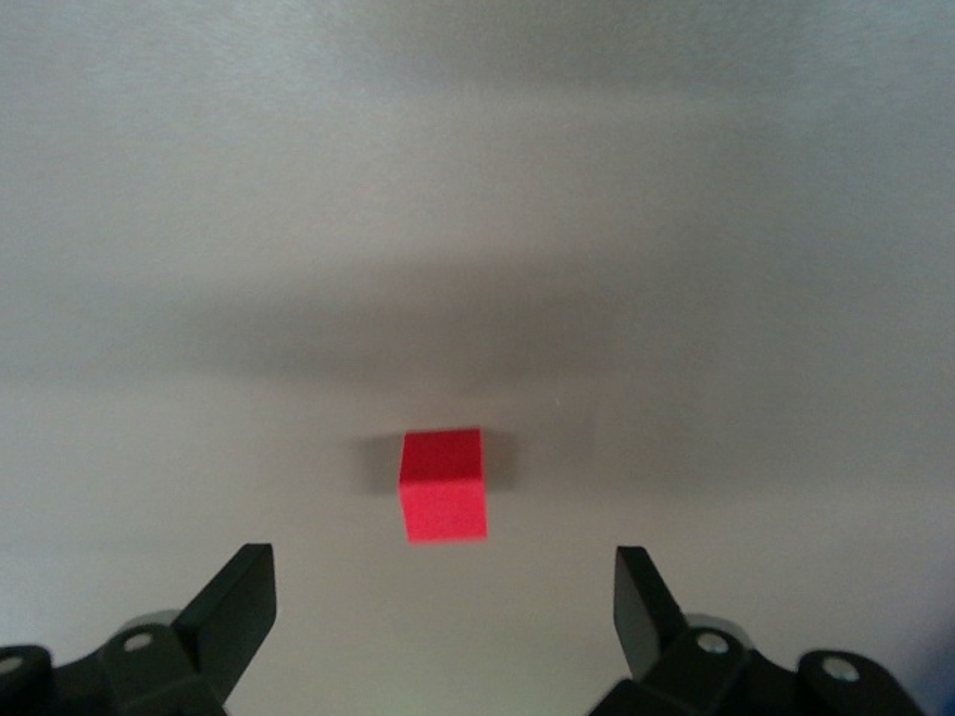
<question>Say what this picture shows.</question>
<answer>A red cube sits on a plain grey surface, in front of the open black jaws of a gripper.</answer>
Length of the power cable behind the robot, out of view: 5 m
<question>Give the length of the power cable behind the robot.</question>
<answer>5 m</answer>
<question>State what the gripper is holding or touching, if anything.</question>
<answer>The gripper isn't holding or touching anything.</answer>
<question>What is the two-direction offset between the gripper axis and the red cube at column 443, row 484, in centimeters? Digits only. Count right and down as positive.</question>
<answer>[-0.5, -0.9]</answer>
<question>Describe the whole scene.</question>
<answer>A single red block rests on a smooth, greyish surface marked by soft shadows. Two black gripper fingers with visible screws reach in from the bottom left and bottom right corners, spread apart. The rest of the surface is bare.</answer>
